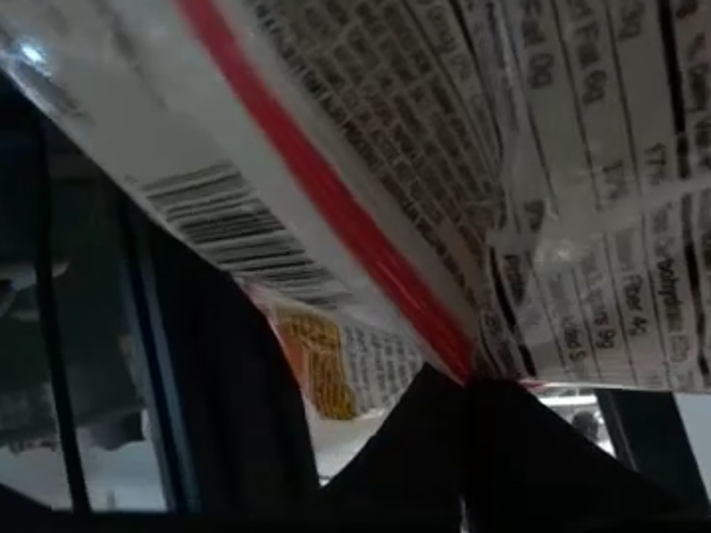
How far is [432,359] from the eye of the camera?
0.333ft

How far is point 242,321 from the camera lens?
18.4 centimetres

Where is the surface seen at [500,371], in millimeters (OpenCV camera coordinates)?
(23, 17, 99)

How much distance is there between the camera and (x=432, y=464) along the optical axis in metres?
0.07

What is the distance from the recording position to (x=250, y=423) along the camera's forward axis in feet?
0.58

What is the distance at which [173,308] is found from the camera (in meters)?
0.17

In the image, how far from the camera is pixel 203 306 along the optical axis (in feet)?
0.59

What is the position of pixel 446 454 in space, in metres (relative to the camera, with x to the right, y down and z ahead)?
(0.010, 0.020, 0.069)

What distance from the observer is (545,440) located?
71 mm

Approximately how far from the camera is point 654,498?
5.9 cm

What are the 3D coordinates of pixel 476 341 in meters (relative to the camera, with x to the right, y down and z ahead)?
(0.019, 0.012, 0.100)

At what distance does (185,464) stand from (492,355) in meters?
0.10

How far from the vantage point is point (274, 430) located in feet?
0.59
